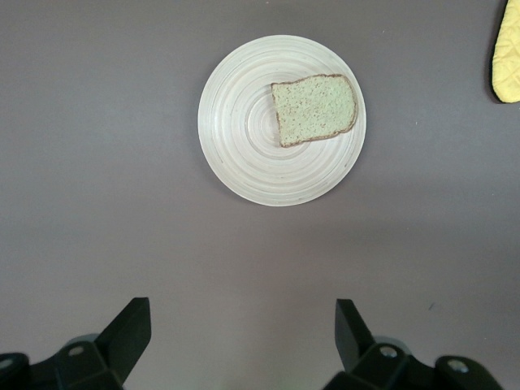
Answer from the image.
> How far are the pincers' tips from the plate at [270, 174]? I need it in inches. Round it. Format: JSON
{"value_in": 18}
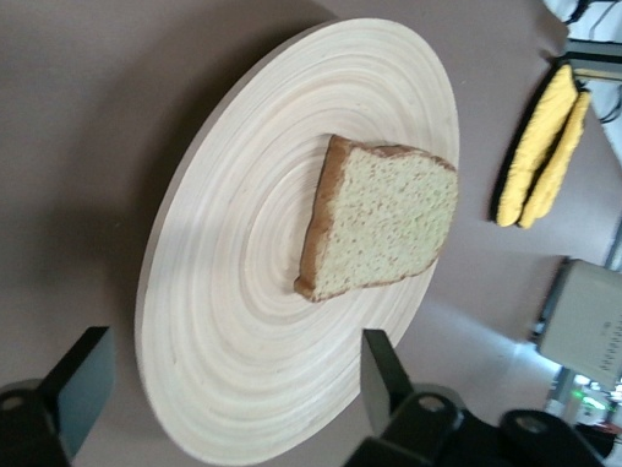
> How far are the pincers' tips from the plate at [250, 365]? I need it in inches. Round it. Format: JSON
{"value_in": 7}
